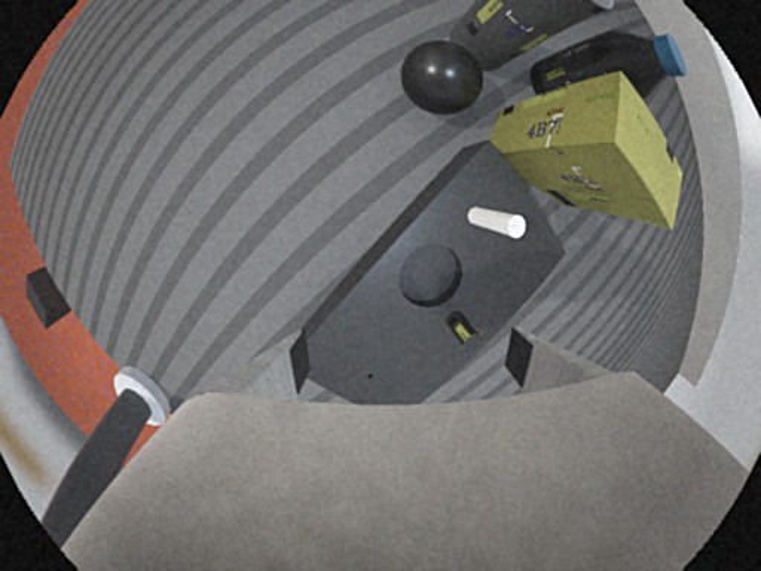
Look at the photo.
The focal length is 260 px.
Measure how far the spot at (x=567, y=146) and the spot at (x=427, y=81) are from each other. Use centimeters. 8.7 cm
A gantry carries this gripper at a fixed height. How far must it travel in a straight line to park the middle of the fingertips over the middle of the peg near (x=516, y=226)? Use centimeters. 7.5 cm
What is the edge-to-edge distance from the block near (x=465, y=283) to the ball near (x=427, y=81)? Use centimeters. 2.5 cm
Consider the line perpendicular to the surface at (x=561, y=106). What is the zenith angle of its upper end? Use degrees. 90 deg
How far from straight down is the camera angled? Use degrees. 22 deg
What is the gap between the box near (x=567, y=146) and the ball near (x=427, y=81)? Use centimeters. 3.3 cm
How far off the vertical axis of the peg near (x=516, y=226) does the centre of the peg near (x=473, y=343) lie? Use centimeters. 7.5 cm
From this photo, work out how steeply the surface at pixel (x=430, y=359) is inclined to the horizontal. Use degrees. 0 deg
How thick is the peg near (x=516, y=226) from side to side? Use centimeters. 1.1 cm
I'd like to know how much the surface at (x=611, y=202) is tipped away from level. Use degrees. 90 deg
